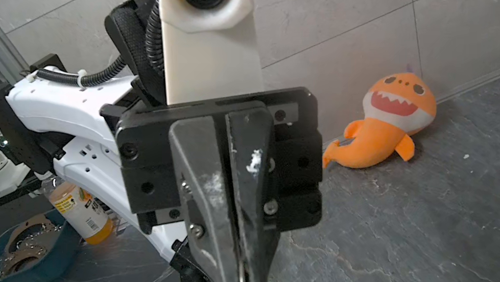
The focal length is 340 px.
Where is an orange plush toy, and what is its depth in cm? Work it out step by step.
Location: (400, 102)
Opposite edges: (358, 167), (421, 80)
Size in the image = √((421 − 358)² + (167 − 80)²) = 107 px
True size ≈ 18.5 cm
Distance from the camera = focal length × true size / size in the image = 340 × 18.5 / 107 = 58.8 cm
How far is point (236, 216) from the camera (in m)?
0.12
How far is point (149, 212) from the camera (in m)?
0.18
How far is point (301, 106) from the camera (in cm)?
18.0
